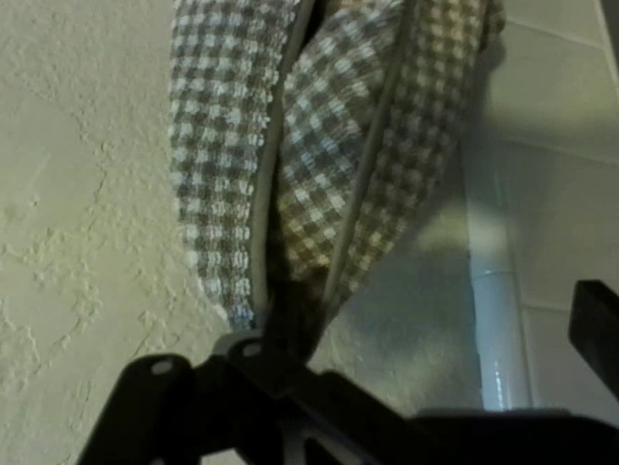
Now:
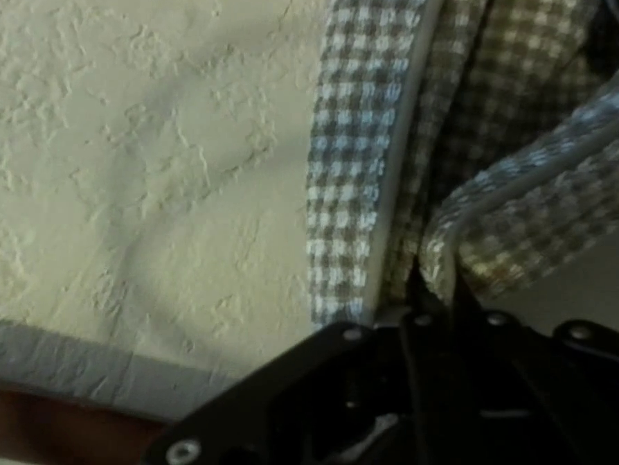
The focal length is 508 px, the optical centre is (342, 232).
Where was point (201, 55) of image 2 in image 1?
[24, 243]
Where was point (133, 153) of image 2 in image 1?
out of view
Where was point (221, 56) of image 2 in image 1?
[43, 240]
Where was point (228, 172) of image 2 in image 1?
[57, 342]
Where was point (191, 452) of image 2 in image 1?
on the gripper
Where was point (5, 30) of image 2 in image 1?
out of view
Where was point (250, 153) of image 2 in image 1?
[78, 320]
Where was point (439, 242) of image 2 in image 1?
moved
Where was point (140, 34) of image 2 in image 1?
out of view
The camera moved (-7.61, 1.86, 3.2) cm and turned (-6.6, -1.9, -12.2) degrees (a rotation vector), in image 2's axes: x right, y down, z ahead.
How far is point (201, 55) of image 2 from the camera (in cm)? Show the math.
Match in image 1: (24, 243)
Lens distortion: small
Corrected for the turn = (24, 243) rotated by (6.6, 1.9, 12.2) degrees = (54, 120)
Parallax in x = 54 − 201 = -147 px
Pixels from centre = 54 − 342 = -288 px
Depth = (focal length × move right − pixels from centre × move ahead) ÷ parallax = (508 × (-7.61) − (-288) × 3.2) ÷ (-147) = (-3865.88 − (-921.6)) ÷ (-147) = -2944.28 ÷ (-147) = 20.0 cm
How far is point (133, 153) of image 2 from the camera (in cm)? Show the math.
Match in image 1: out of view, so can't triangulate
Depth by eye ≈ 18.4 cm
